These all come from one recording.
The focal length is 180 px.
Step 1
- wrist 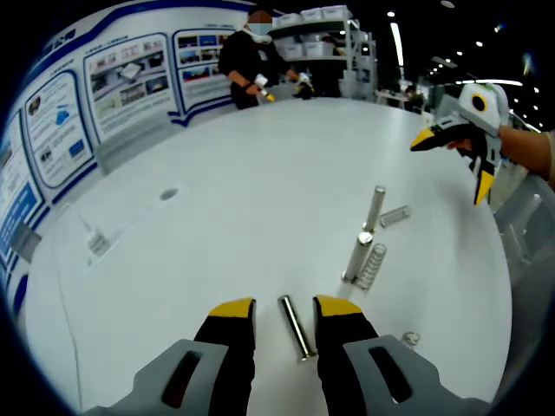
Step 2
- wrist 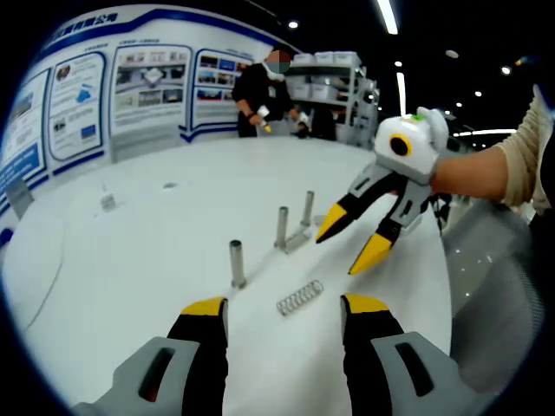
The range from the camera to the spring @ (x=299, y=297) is 176 millimetres.
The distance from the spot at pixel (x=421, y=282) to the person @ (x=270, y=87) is 1566 millimetres.
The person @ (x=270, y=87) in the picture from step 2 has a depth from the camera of 1249 millimetres.
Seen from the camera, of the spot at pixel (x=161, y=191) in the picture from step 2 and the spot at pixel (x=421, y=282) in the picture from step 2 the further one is the spot at pixel (x=161, y=191) in the picture from step 2.
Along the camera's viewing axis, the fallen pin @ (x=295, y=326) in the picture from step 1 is 125 millimetres out.
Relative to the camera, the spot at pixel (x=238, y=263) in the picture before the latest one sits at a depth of 183 millimetres.
